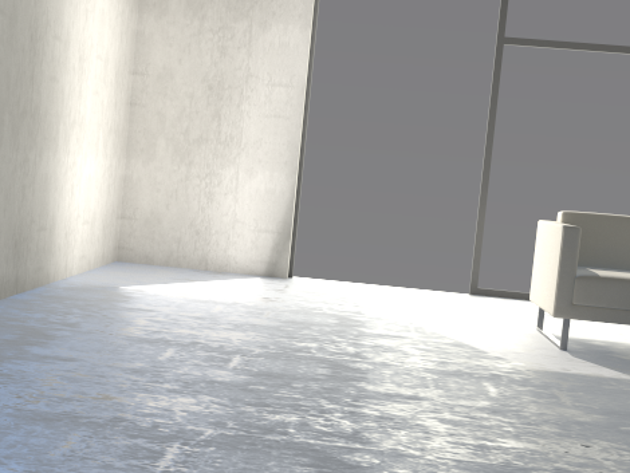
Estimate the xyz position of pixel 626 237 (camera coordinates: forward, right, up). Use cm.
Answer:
(630, 160, -1)

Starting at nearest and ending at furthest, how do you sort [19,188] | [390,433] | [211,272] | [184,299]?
[390,433], [19,188], [184,299], [211,272]

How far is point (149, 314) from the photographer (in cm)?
555

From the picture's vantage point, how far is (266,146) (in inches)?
320

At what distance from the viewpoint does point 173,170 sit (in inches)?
321

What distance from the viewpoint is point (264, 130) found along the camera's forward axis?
26.7ft

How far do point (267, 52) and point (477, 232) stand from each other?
189cm

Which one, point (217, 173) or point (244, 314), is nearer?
point (244, 314)

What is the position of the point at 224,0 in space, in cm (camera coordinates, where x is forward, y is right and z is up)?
(810, -62, 161)

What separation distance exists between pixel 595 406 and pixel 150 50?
479cm

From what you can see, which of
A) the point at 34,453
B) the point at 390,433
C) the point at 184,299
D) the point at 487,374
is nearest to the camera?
the point at 34,453

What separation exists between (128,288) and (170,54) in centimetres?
221

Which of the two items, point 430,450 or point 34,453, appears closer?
point 34,453

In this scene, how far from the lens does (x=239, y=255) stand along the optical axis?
8177 mm

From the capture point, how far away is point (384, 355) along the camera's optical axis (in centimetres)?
498

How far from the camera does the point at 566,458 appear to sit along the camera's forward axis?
3354 millimetres

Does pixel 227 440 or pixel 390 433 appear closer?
pixel 227 440

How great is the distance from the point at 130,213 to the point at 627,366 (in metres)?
3.92

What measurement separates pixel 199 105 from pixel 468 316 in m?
2.51

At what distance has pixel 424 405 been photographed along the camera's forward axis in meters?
3.94

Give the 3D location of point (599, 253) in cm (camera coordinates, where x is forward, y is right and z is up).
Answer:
(631, 147, -9)

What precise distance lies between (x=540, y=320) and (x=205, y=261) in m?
2.59

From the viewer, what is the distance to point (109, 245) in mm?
7919
